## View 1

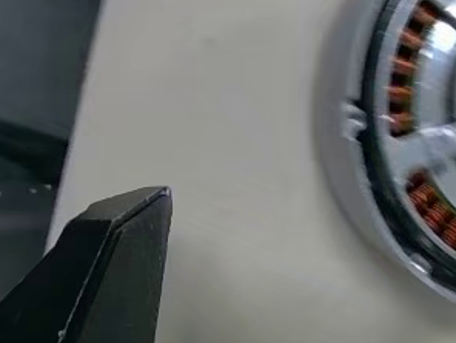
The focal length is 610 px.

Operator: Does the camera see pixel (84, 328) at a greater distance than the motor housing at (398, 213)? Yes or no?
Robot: No.
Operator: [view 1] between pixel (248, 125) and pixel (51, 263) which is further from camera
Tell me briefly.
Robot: As for pixel (248, 125) and pixel (51, 263), the farther away is pixel (248, 125).
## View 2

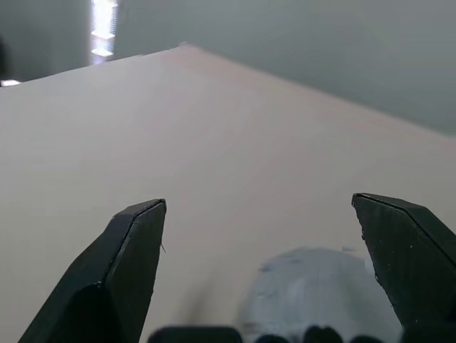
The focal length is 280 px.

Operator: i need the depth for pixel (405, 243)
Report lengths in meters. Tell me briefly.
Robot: Pixel (405, 243) has a depth from the camera of 0.074 m.
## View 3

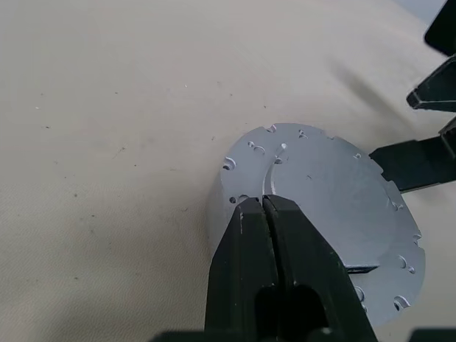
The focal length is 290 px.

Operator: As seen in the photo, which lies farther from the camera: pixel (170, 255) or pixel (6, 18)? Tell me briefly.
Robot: Between pixel (170, 255) and pixel (6, 18), the one lying at greater depth is pixel (6, 18).
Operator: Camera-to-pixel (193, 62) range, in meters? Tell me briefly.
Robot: The camera is separated from pixel (193, 62) by 0.204 m.
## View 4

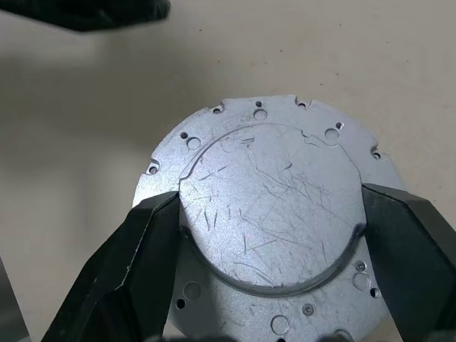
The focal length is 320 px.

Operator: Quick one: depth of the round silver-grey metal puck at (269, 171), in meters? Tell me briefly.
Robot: The distance from the camera to the round silver-grey metal puck at (269, 171) is 0.100 m.
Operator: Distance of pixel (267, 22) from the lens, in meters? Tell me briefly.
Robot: Pixel (267, 22) is at a depth of 0.163 m.
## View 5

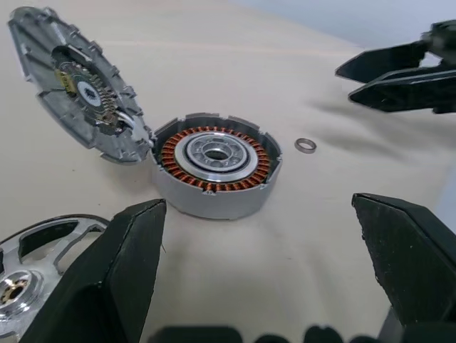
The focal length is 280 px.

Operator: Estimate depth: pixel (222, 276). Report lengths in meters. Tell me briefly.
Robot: The camera sees pixel (222, 276) at a depth of 0.148 m.
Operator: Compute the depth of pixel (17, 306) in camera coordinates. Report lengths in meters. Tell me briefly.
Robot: Along the camera's viewing axis, pixel (17, 306) is 0.104 m out.
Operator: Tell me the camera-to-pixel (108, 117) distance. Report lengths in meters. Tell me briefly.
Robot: Pixel (108, 117) is at a depth of 0.153 m.
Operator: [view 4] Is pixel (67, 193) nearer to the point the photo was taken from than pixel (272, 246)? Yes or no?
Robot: No.
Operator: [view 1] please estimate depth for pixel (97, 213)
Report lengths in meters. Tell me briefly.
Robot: The z-distance from the camera to pixel (97, 213) is 0.086 m.
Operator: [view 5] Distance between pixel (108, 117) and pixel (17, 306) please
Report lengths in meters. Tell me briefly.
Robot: The estimated distance from pixel (17, 306) to pixel (108, 117) is 0.096 m.
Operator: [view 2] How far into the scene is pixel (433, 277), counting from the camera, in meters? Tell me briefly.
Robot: From the lens, pixel (433, 277) is about 0.065 m away.
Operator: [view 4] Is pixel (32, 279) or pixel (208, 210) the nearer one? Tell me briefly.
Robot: The nearer to the camera, of pixel (32, 279) and pixel (208, 210), is pixel (208, 210).
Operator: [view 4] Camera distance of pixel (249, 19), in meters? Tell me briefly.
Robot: Pixel (249, 19) lies at roughly 0.163 m from the camera.
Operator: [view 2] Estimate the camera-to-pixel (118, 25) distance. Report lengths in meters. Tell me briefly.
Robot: The camera is separated from pixel (118, 25) by 0.876 m.
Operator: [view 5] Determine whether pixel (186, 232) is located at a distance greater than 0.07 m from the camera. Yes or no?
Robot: Yes.
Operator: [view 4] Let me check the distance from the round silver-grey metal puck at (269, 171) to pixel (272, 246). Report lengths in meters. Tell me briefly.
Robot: Going straight from the round silver-grey metal puck at (269, 171) to pixel (272, 246) covers 0.023 m.
